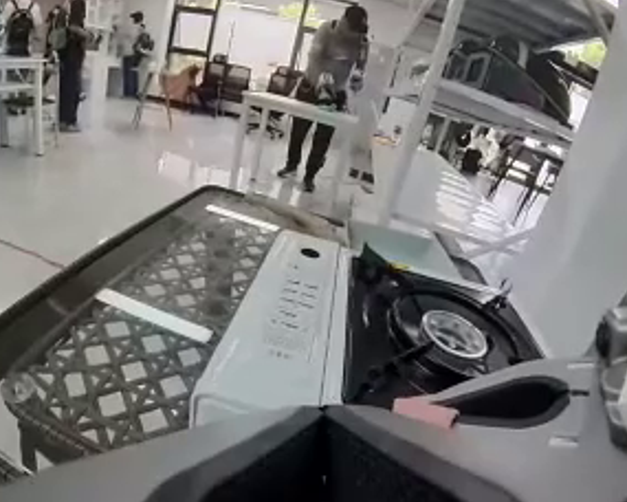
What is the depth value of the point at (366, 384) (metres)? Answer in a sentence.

The depth of the point at (366, 384) is 0.220 metres.

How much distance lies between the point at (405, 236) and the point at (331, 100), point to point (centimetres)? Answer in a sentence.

Measured point to point, the point at (405, 236) and the point at (331, 100) are 224.3 centimetres apart.

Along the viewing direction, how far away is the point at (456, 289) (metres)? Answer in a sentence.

Along the camera's viewing axis, the point at (456, 289) is 0.383 metres out.

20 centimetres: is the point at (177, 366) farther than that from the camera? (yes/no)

Yes

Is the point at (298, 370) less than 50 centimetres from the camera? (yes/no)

Yes

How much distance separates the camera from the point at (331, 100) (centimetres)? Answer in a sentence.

The camera sees the point at (331, 100) at a depth of 253.9 centimetres.

